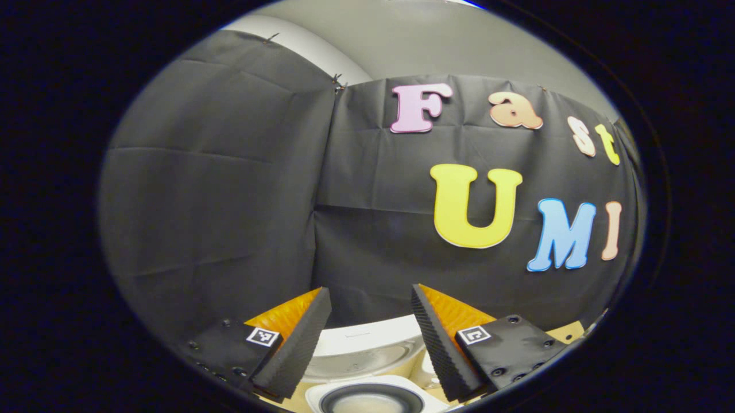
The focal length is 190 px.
Of the spot at [316, 216] and the spot at [412, 227], the one farther from the camera is the spot at [316, 216].
distance from the spot at [267, 262] to the spot at [412, 227] is roughly 593 mm
The 3D distance between the spot at [316, 216] and the spot at [464, 188] comes to 666 mm.
distance from the spot at [407, 96] to the spot at [430, 255] is roughly 854 mm
The spot at [407, 96] has a depth from the camera of 742 mm.
The distance from the camera to the spot at [267, 262] is 620 mm.
The z-distance from the camera to the spot at [439, 110] is 678 mm.
